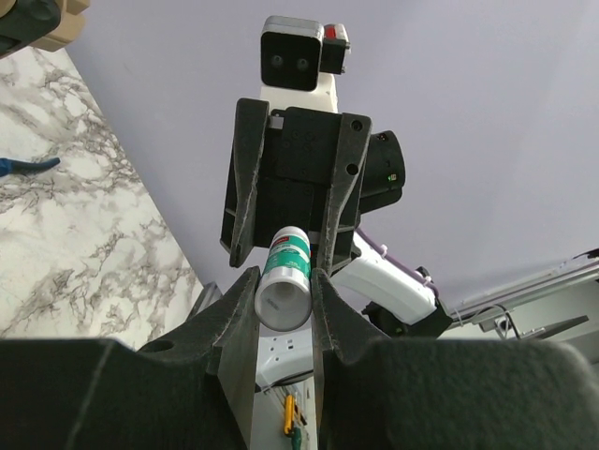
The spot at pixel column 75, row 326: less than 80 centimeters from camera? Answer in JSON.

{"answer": true}

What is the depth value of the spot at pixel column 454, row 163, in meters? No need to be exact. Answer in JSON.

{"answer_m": 0.76}

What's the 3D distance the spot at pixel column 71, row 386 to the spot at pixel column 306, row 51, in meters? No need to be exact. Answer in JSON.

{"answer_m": 0.25}

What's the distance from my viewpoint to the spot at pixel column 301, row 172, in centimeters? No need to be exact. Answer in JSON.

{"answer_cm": 25}

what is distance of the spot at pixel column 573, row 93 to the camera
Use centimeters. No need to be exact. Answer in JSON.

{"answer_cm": 70}

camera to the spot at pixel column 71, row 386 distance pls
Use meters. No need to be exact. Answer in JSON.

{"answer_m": 0.03}

